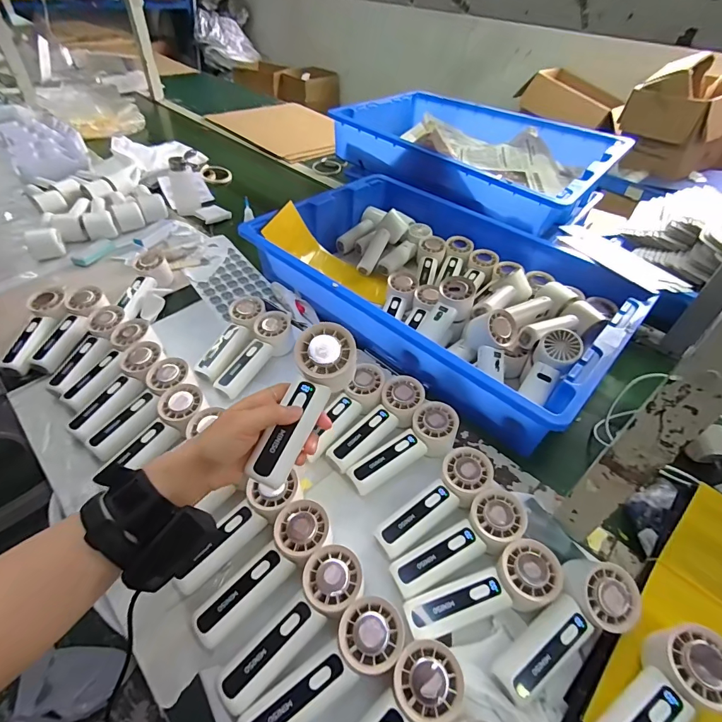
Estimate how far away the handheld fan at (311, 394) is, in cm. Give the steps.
Edges: (338, 324), (270, 491)
Actual size ≈ 17.1 cm
Size in pixels = √((338 − 270)² + (491 − 324)²) = 180 px
Focal length ≈ 400 px
Depth = focal length × actual size ÷ size in pixels = 400 × 17.1 ÷ 180 = 38.0 cm
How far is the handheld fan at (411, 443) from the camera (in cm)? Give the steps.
Edges: (359, 495), (454, 410)
Actual size ≈ 15.9 cm
Size in pixels = √((454 − 359)² + (495 − 410)²) = 127 px
Depth = focal length × actual size ÷ size in pixels = 400 × 15.9 ÷ 127 = 50.1 cm
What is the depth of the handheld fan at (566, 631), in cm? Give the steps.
Edges: (492, 672), (629, 573)
Actual size ≈ 15.8 cm
Size in pixels = √((629 − 492)² + (672 − 573)²) = 169 px
Depth = focal length × actual size ÷ size in pixels = 400 × 15.8 ÷ 169 = 37.4 cm
